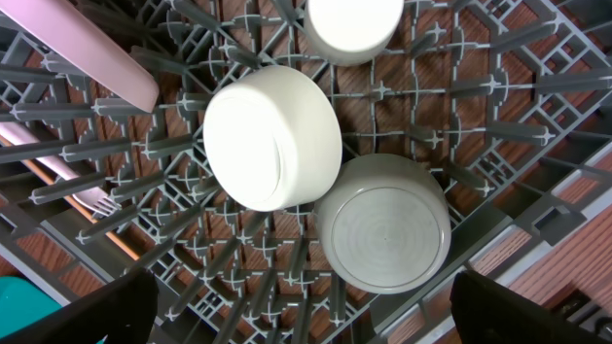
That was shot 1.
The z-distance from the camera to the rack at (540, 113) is 28.7 centimetres.
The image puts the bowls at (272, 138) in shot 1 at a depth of 21.3 centimetres.
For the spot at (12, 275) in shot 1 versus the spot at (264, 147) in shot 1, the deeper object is the spot at (12, 275) in shot 1.
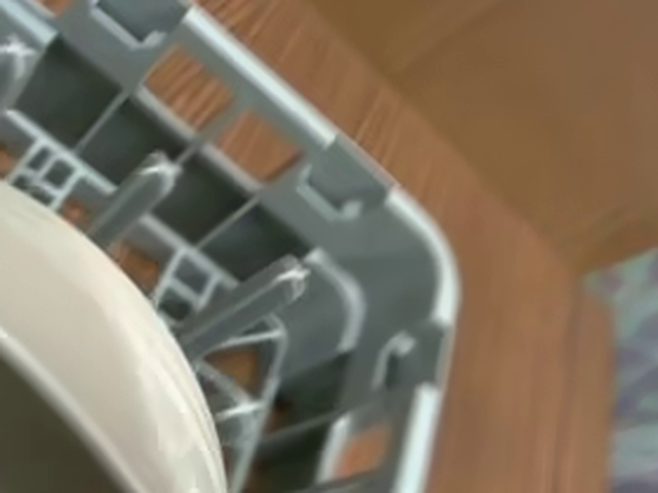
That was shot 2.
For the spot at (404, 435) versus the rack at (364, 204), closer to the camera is the spot at (404, 435).
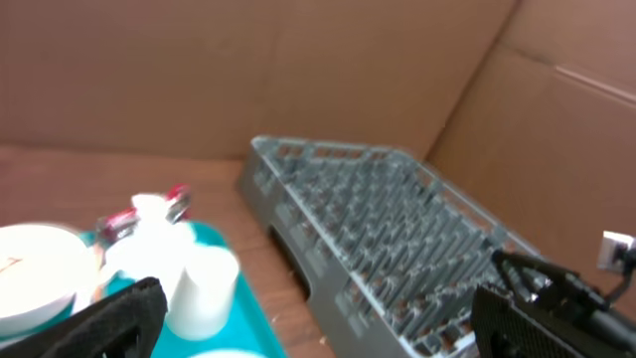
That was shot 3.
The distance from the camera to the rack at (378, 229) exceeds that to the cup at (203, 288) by 33.8 centimetres.
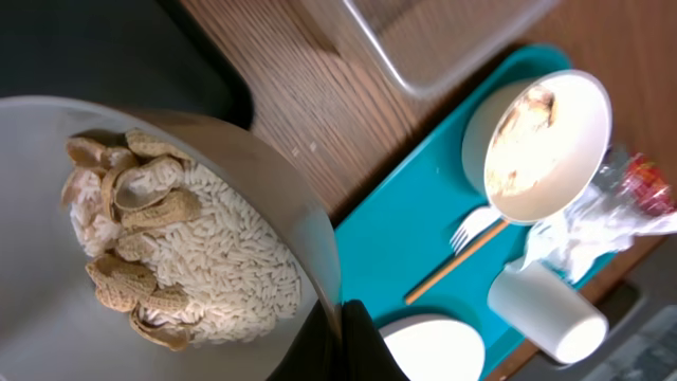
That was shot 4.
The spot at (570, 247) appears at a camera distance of 35.4 centimetres.
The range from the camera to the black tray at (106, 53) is 19.2 centimetres.
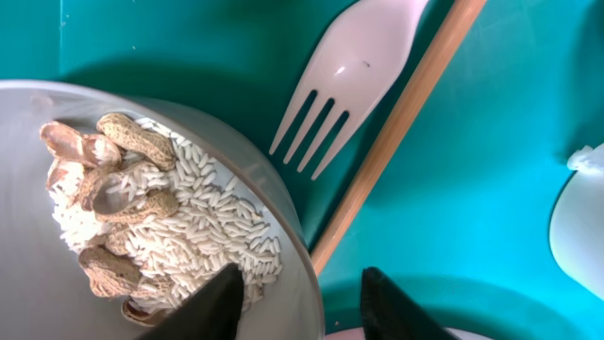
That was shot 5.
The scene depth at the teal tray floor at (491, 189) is 10.9 centimetres.
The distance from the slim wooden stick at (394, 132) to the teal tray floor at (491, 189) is 4.5 centimetres.
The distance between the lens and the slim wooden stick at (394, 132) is 9.6 centimetres.
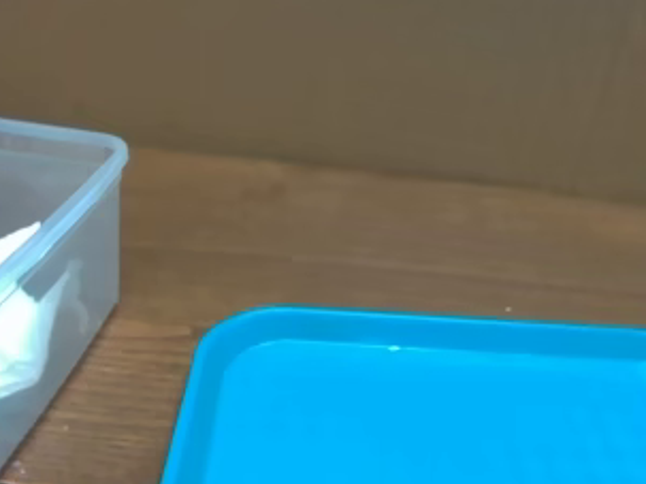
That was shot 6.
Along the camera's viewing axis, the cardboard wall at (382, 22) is 56.4 centimetres out.
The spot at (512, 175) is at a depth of 61.8 centimetres.
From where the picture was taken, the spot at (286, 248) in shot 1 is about 34.9 centimetres away.
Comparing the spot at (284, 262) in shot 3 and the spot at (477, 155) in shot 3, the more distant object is the spot at (477, 155) in shot 3.
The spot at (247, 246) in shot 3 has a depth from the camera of 53.3 centimetres.
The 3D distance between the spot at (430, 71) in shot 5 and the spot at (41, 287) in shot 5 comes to 15.5 centimetres.
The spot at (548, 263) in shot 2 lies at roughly 55.8 centimetres from the camera.
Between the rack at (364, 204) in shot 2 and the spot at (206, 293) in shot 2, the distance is 7.4 centimetres.
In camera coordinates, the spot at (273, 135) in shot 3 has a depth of 76.3 centimetres.
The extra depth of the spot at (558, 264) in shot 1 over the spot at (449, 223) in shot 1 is 8.9 centimetres.
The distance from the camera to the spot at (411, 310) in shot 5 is 6.6 centimetres.
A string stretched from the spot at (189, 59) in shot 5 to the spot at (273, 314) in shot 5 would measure 9.8 centimetres.
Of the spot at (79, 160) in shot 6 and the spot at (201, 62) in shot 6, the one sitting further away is the spot at (201, 62) in shot 6.
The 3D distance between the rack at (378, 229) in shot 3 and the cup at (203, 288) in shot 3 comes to 41.9 centimetres.
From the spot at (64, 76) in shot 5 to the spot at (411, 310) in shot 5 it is 12.9 centimetres.
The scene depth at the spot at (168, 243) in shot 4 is 11.5 centimetres.
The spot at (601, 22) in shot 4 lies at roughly 29.2 centimetres from the camera.
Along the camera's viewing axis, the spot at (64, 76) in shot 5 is 10.5 centimetres out.
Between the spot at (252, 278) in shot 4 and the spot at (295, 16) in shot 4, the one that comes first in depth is the spot at (252, 278) in shot 4.
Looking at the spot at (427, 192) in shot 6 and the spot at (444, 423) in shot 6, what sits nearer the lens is the spot at (444, 423) in shot 6.
